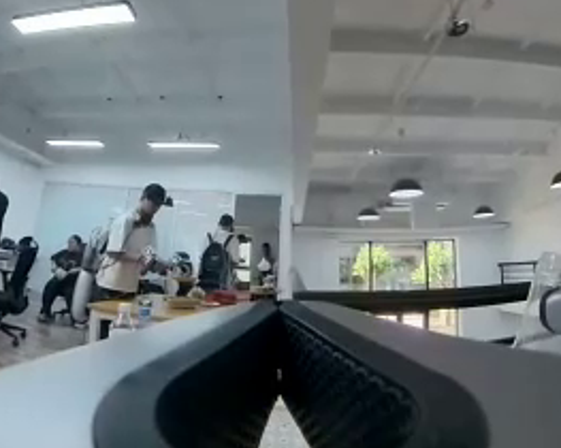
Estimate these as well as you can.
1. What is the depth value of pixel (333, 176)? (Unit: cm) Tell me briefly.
Measured from the camera, pixel (333, 176) is 647.7 cm away.
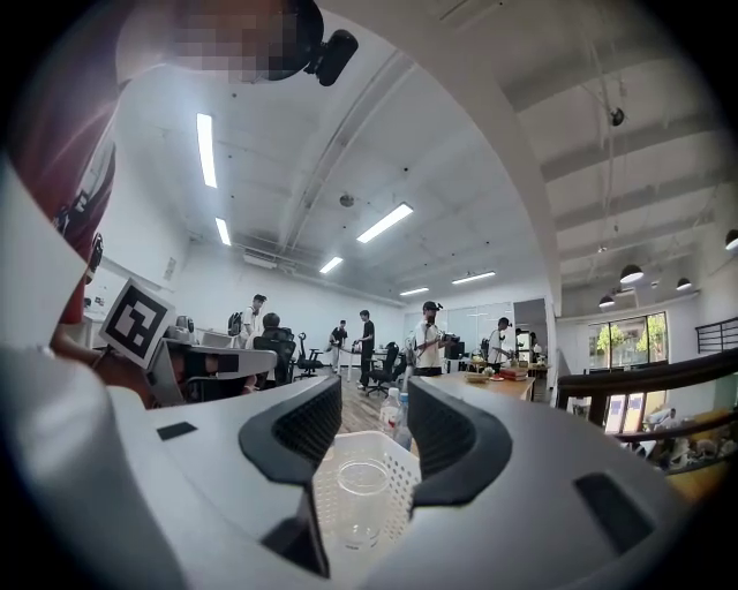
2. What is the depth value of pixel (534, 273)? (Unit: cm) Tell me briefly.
Measured from the camera, pixel (534, 273) is 388.0 cm away.
